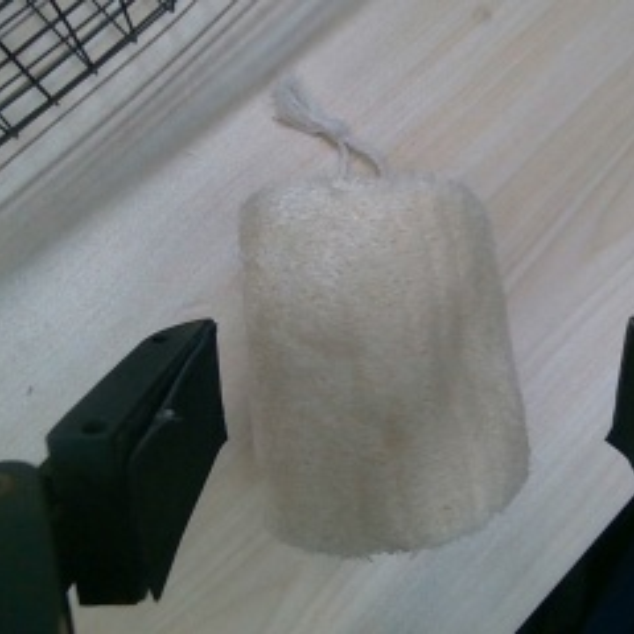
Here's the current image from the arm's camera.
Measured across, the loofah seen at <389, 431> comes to 6 centimeters.
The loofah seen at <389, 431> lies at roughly 12 centimeters from the camera.
